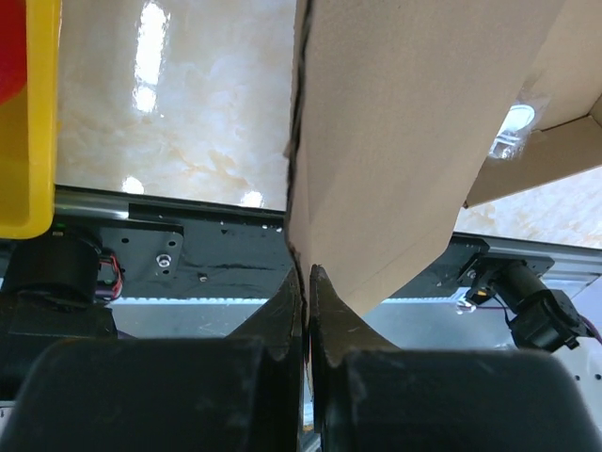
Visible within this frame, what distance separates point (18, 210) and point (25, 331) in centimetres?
8.0

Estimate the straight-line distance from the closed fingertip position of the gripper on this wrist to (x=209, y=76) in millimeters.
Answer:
182

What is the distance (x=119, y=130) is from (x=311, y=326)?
0.813 ft

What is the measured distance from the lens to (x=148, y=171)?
300 mm

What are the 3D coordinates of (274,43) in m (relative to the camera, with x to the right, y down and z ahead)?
(-0.022, -0.129, 0.258)

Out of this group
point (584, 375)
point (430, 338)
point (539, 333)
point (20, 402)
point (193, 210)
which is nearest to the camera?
point (20, 402)

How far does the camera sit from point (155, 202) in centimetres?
32.6

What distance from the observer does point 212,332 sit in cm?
47.5

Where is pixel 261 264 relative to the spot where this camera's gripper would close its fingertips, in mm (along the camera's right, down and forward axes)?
(-50, 23, 261)

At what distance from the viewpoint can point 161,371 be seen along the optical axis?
3.2 cm

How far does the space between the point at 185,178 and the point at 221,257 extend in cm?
10.3

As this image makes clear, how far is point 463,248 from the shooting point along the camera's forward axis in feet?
1.685

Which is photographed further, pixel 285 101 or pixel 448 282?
pixel 448 282

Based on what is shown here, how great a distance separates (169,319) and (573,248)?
0.656 m

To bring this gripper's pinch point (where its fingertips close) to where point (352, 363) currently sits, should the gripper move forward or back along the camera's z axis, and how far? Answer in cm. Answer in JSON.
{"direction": "back", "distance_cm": 11.6}

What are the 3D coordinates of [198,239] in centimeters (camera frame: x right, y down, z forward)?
(-10.5, 1.3, 36.3)

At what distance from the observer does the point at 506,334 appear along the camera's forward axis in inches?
31.99

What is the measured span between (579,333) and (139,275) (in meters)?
0.544

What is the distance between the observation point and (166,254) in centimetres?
35.5

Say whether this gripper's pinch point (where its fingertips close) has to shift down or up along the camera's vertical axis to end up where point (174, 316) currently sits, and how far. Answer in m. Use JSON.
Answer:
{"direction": "down", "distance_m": 0.087}

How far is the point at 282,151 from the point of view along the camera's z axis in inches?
12.64

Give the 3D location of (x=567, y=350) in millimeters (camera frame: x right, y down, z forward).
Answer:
(336, 159, 466)

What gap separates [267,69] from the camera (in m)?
0.269

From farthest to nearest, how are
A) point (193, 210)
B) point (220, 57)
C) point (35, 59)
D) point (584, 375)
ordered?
point (584, 375) > point (193, 210) > point (220, 57) > point (35, 59)

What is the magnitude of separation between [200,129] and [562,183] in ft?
1.527

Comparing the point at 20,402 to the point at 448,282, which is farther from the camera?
the point at 448,282

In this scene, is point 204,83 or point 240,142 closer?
point 204,83
